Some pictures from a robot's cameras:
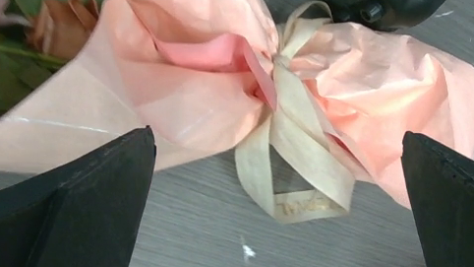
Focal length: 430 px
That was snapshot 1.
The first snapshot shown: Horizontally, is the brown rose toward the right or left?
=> left
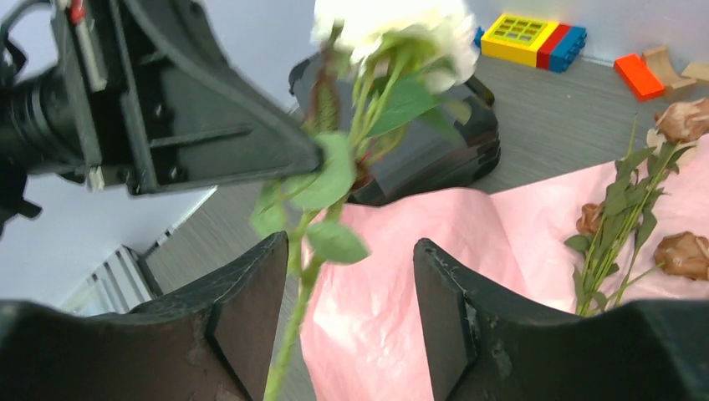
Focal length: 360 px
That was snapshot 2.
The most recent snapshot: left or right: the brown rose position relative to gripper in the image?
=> right
